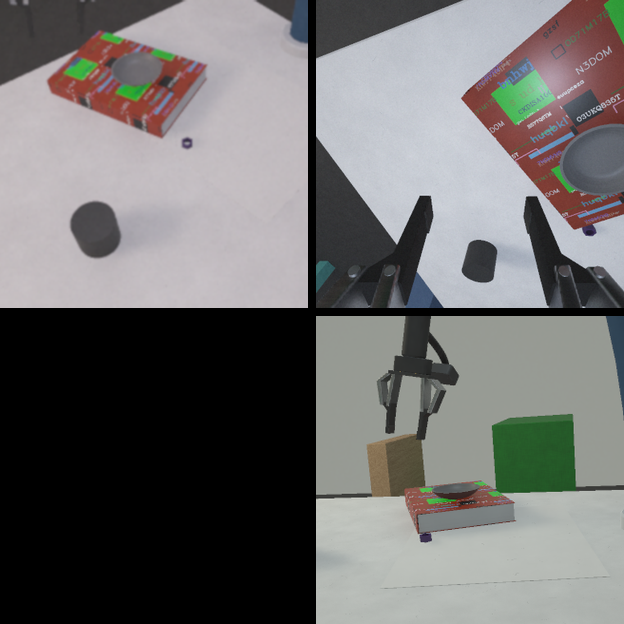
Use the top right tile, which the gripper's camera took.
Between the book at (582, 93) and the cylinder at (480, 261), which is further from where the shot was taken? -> the cylinder
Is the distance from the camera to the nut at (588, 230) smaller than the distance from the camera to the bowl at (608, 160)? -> no
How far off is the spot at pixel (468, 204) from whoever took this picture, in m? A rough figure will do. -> 0.34 meters
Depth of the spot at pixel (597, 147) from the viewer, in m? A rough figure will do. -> 0.20 meters
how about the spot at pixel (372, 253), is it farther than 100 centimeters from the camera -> yes
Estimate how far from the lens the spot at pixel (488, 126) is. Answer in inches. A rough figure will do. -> 9 inches
